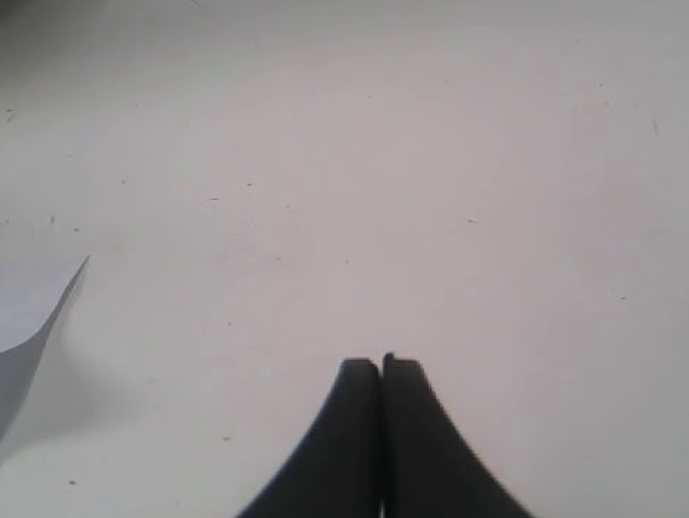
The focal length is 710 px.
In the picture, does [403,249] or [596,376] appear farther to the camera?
[403,249]

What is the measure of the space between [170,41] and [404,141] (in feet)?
0.675

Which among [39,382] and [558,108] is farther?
[558,108]

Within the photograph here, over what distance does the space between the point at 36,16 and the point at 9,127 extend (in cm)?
15.3

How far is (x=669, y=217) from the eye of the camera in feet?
1.024

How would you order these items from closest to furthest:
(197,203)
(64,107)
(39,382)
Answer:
(39,382) → (197,203) → (64,107)

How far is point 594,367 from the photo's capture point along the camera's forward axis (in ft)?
0.861

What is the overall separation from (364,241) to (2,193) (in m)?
0.199

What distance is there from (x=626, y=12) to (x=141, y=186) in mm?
322

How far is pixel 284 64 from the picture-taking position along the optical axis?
0.448 metres

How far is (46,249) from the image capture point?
0.345 m

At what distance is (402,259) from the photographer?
1.026 ft

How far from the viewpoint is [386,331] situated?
0.286 meters

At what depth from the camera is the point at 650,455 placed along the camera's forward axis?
9.31 inches

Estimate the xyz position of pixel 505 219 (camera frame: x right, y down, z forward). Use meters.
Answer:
(0.074, -0.018, 0.324)

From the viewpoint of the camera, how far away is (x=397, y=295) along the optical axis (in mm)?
298

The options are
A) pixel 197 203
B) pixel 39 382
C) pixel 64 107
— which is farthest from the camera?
pixel 64 107

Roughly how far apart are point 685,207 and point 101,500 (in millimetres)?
267

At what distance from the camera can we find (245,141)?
391 mm

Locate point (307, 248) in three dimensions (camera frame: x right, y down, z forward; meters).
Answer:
(-0.017, -0.005, 0.325)

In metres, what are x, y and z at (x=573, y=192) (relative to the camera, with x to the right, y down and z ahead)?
(0.108, -0.032, 0.331)

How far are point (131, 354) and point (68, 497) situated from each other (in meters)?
0.059
